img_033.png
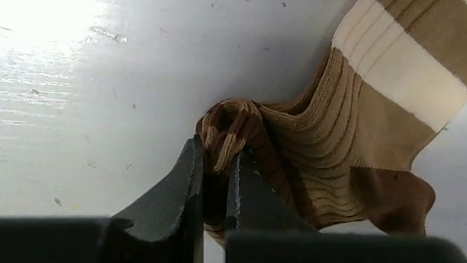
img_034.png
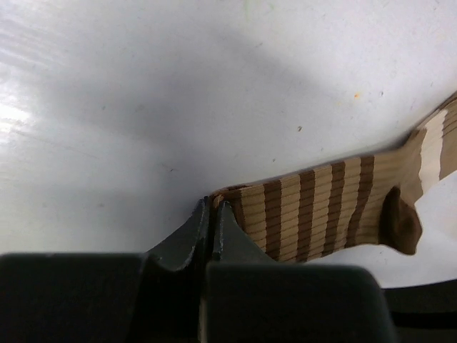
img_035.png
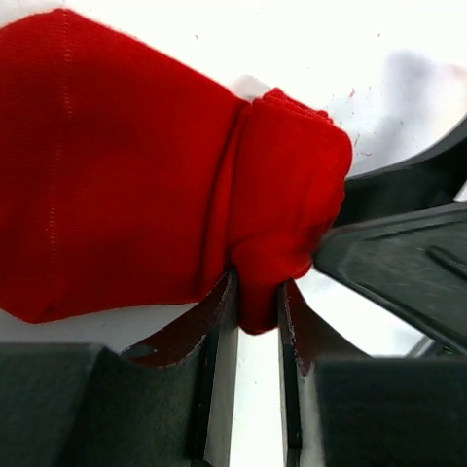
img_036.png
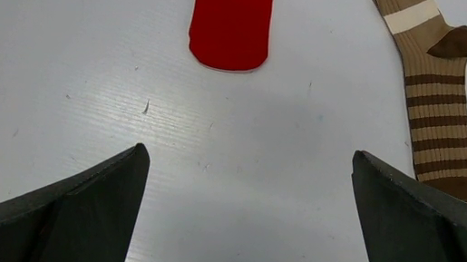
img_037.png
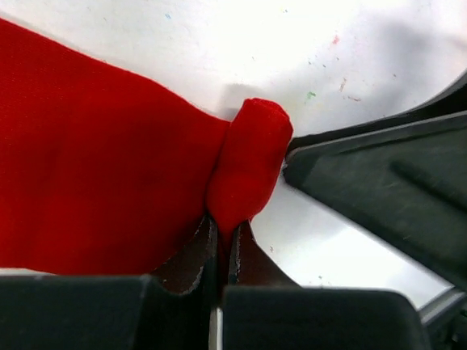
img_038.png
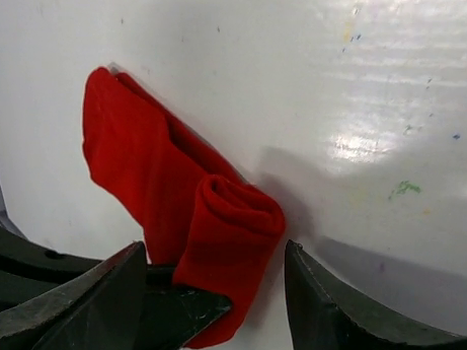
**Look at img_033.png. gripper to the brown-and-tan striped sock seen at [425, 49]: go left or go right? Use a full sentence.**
Relative to the end effector, the brown-and-tan striped sock seen at [425, 49] falls on the right.

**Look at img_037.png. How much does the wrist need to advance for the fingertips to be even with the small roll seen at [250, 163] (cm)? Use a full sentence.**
Projected onto the approach axis, the distance from the fingertips to the small roll seen at [250, 163] comes to 1.1 cm.

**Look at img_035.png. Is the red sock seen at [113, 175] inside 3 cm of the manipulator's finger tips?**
nope

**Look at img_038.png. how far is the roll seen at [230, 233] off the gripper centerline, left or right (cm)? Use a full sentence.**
Seen from the wrist camera, the roll seen at [230, 233] is offset from the fingertips by 0.6 cm to the right.

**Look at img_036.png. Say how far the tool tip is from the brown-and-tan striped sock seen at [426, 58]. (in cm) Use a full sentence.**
The brown-and-tan striped sock seen at [426, 58] sits 32.6 cm from the gripper's fingertips.

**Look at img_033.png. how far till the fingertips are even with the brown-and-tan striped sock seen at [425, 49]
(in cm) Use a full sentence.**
Ignoring sideways offset, the brown-and-tan striped sock seen at [425, 49] is ahead of the fingertips along the gripper's pointing direction by 3.6 cm.

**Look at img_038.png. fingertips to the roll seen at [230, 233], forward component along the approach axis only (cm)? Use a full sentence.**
Along the tool axis, the roll seen at [230, 233] sits beyond the tool tip by 0.9 cm.

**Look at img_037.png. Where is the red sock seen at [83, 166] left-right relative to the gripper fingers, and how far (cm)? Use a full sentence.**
The sideways correction needed to align the end effector with the red sock seen at [83, 166] is 5.3 cm to the left.

